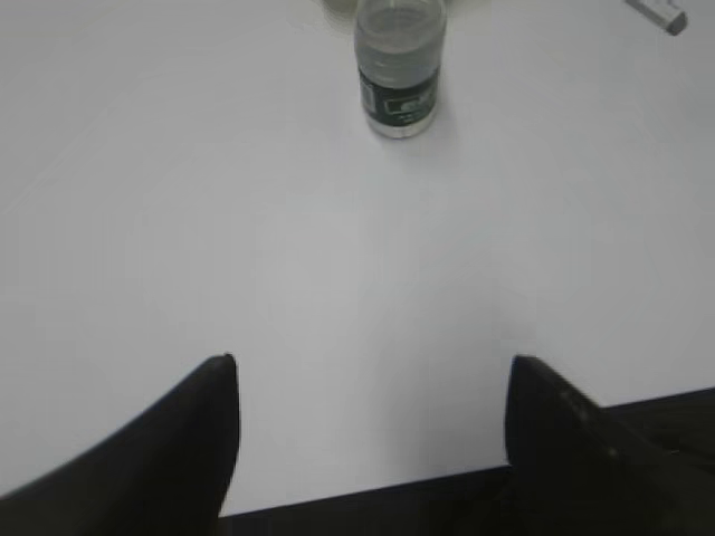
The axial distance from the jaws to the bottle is 0.252 m.
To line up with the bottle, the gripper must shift right.
